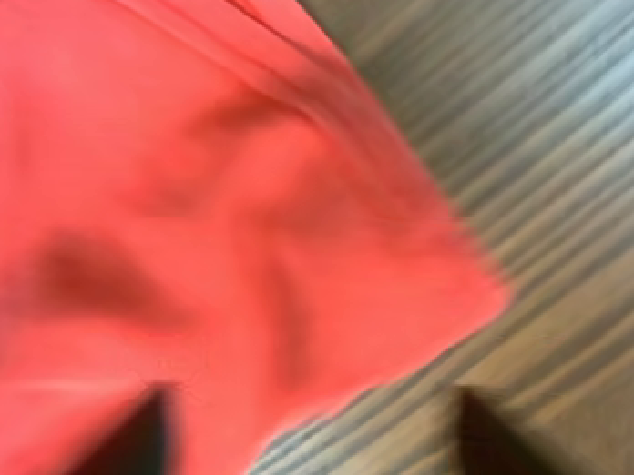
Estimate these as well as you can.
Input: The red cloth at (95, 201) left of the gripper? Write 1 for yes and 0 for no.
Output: 1
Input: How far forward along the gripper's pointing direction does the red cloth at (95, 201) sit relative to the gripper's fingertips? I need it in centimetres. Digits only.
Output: 7
